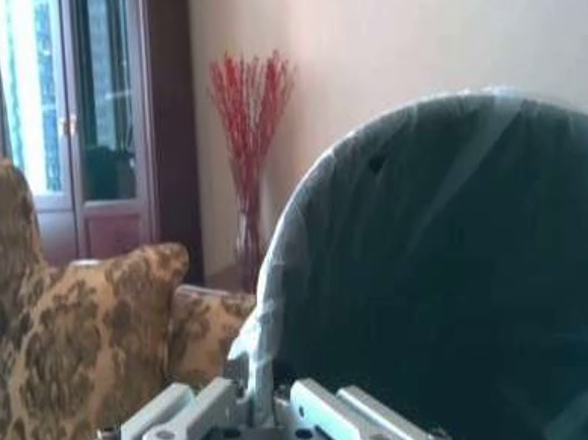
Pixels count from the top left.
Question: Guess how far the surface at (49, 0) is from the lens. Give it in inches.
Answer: Roughly 90.2 in.

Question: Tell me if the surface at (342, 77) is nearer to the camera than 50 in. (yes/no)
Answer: no

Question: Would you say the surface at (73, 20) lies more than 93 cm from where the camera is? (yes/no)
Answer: yes

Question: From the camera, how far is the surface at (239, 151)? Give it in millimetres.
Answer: The depth is 2250 mm.

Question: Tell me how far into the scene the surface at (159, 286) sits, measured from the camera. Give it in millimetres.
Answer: About 971 mm.

